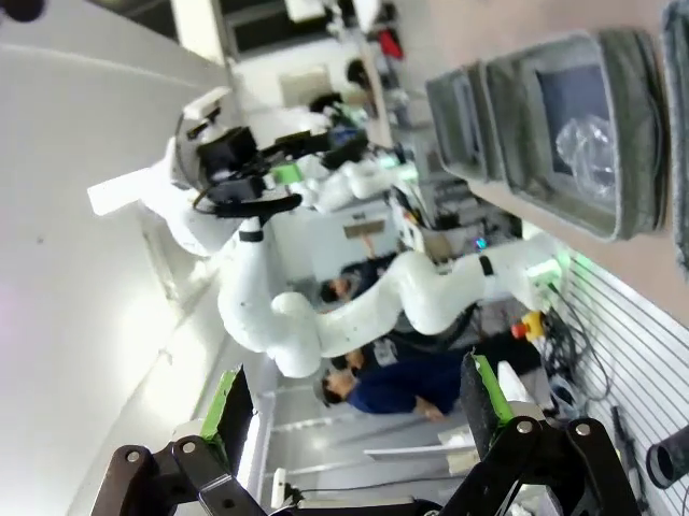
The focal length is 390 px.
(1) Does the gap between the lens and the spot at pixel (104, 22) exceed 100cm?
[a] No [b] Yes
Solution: [b]
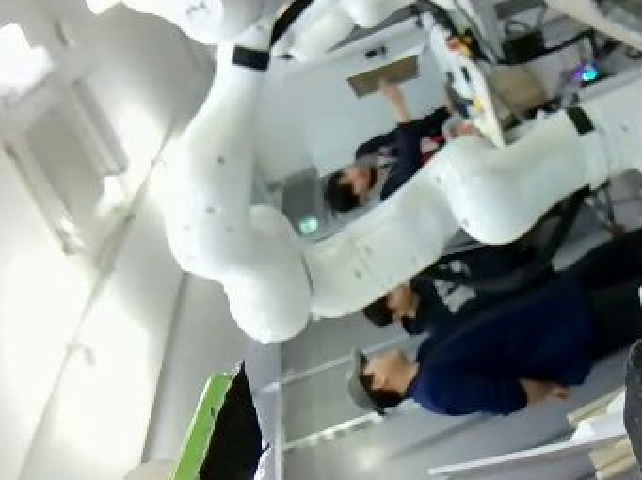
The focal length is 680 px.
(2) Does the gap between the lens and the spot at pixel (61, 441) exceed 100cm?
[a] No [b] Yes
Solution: [b]
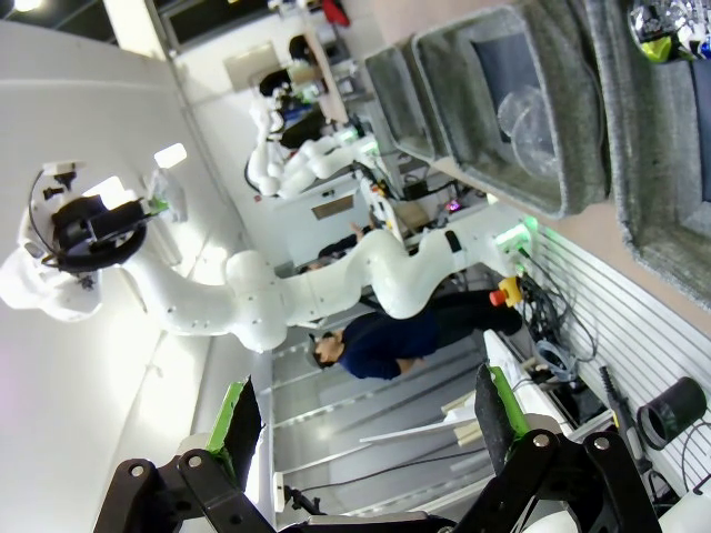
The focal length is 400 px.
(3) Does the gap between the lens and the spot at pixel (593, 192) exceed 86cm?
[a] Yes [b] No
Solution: [b]
